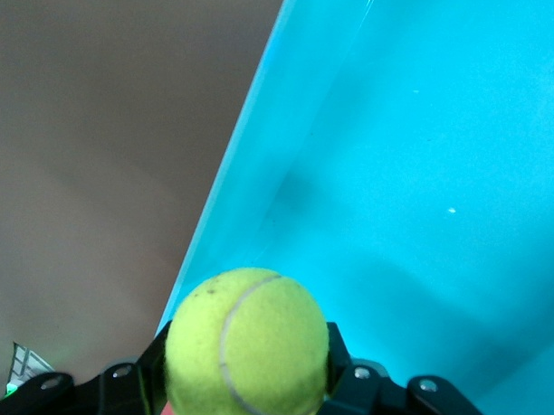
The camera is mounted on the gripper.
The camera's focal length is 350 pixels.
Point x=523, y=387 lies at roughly 0.249 meters from the camera.
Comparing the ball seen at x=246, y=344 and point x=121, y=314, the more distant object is point x=121, y=314.
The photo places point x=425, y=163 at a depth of 0.244 meters.
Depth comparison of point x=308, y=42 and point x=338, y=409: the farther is point x=308, y=42.
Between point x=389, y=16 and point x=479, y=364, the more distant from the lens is point x=479, y=364.
